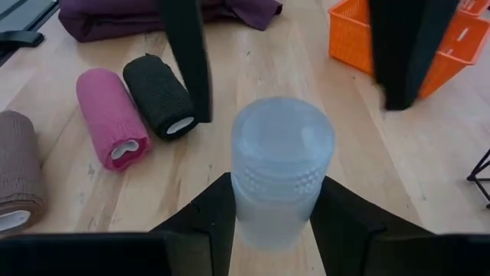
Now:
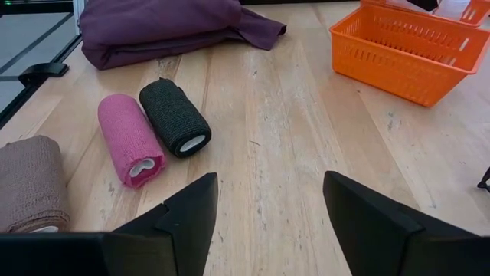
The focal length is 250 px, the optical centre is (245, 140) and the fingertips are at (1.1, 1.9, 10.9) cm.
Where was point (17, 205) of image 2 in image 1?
out of view
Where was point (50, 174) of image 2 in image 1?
[21, 154]
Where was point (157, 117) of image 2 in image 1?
[142, 96]
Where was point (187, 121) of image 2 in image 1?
[174, 101]
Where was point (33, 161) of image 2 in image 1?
[1, 139]
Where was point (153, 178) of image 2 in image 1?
[137, 161]
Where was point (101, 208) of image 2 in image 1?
[79, 192]
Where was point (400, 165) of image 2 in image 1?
[392, 156]
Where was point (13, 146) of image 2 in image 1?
out of view
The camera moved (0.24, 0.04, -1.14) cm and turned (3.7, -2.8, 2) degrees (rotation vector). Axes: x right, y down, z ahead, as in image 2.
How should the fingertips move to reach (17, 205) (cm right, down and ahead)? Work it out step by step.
Match in image 1: out of view, so can't triangulate
Estimated depth ≈ 17.5 cm
Right of the camera ≈ -16.2 cm
Down from the camera ≈ 4.6 cm
From the fingertips = (right, down, depth) - fingertips = (-16.2, 4.6, 17.5) - (1.1, 1.9, 10.9) = (-17.3, 2.7, 6.6) cm
Is that point where the fingertips would close? no
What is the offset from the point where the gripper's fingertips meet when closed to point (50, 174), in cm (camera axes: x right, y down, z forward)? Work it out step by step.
Match in image 1: (21, 154)
Lens distortion: small
Without the rotation = (21, 154) rotated by (-3.7, 2.8, -2) degrees = (42, 177)
Disparity in x = 42 - 50 = -8 px, too small to triangulate
Estimated depth ≈ 20.1 cm
Right of the camera ≈ -16.0 cm
Down from the camera ≈ 2.8 cm
From the fingertips = (right, down, depth) - fingertips = (-16.0, 2.8, 20.1) - (1.1, 1.9, 10.9) = (-17.1, 0.9, 9.2) cm
Is that point where the fingertips would close? no
